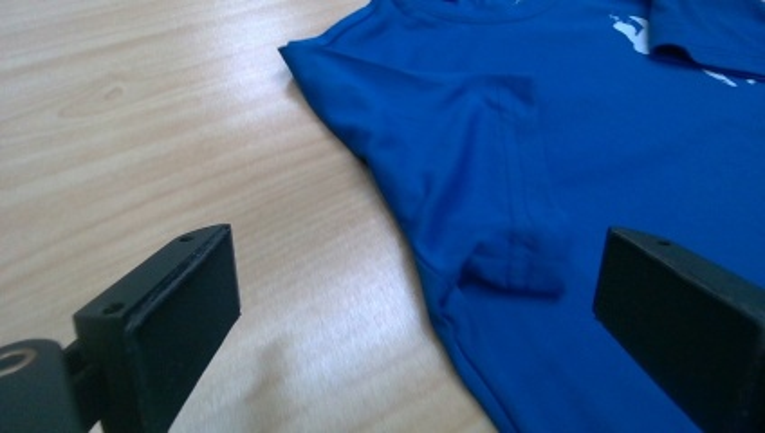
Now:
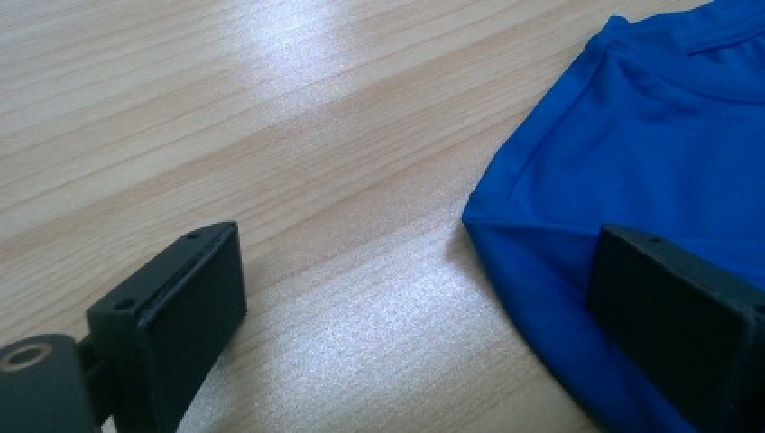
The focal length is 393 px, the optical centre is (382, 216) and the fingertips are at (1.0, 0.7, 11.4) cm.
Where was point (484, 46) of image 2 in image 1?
out of view
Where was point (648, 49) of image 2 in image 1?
out of view
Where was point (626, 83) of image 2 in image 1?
[395, 9]
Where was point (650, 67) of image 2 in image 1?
[406, 0]
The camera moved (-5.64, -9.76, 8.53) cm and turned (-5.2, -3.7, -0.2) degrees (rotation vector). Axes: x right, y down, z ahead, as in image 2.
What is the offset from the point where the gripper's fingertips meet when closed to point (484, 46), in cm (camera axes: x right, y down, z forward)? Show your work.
Same point in image 1: out of view, so can't triangulate
Depth ~ 14.5 cm
Right of the camera = (x - centre x) * depth / focal length = (484 - 382) * 14.5 / 393 = 3.8 cm
Down from the camera = (y - centre y) * depth / focal length = (46 - 216) * 14.5 / 393 = -6.3 cm
Offset = (right, down, depth) - fingertips = (3.8, -6.3, 14.5) - (1.0, 0.7, 11.4) = (2.8, -7.0, 3.1) cm
Would closing now pinch that exact spot? no
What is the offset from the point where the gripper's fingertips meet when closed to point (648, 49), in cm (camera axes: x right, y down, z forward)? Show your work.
Same point in image 1: out of view, so can't triangulate
Depth ~ 13.2 cm
Right of the camera = (x - centre x) * depth / focal length = (648 - 382) * 13.2 / 393 = 8.9 cm
Down from the camera = (y - centre y) * depth / focal length = (49 - 216) * 13.2 / 393 = -5.6 cm
Offset = (right, down, depth) - fingertips = (8.9, -5.6, 13.2) - (1.0, 0.7, 11.4) = (7.9, -6.3, 1.8) cm
Would closing now pinch that exact spot? no
